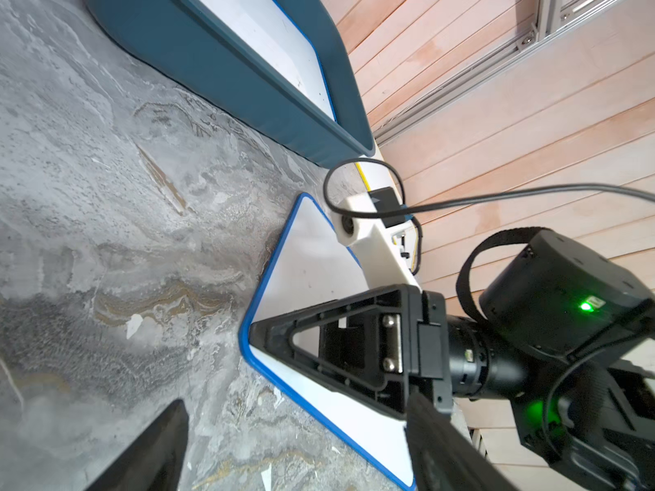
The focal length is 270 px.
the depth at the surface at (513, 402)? 7.9 inches
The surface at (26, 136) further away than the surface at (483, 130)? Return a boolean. false
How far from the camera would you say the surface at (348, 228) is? 8.1 inches
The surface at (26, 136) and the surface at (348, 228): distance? 7.4 inches
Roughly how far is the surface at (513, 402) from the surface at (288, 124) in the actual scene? 11.3 inches
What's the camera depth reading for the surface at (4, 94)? 4.8 inches
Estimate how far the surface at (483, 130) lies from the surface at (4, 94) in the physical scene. 31.2 inches
